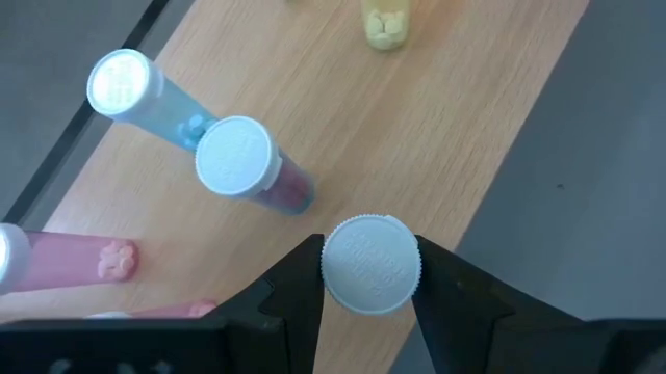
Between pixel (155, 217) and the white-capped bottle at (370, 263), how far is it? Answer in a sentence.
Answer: The estimated distance from pixel (155, 217) to the white-capped bottle at (370, 263) is 0.135m.
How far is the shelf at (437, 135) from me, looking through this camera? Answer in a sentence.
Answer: Relative to the camera, the shelf at (437, 135) sits at a depth of 0.158m.
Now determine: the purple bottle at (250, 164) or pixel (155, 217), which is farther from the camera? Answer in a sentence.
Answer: As for the purple bottle at (250, 164) and pixel (155, 217), the farther away is pixel (155, 217).
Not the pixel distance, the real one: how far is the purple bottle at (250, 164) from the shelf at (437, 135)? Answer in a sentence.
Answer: A straight line from the purple bottle at (250, 164) to the shelf at (437, 135) would be 0.093m long.
